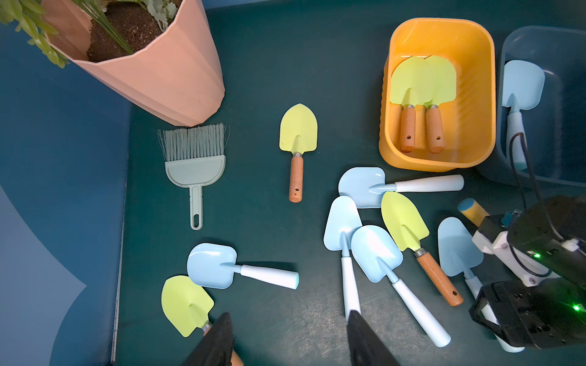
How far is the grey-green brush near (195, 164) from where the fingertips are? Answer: approx 0.367 m
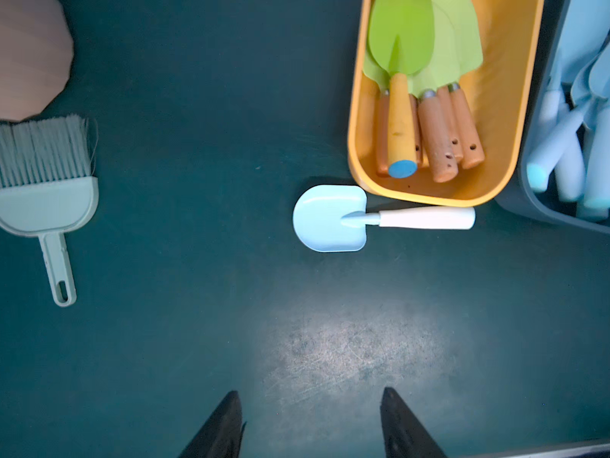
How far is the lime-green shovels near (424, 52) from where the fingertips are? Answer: approx 0.315 m
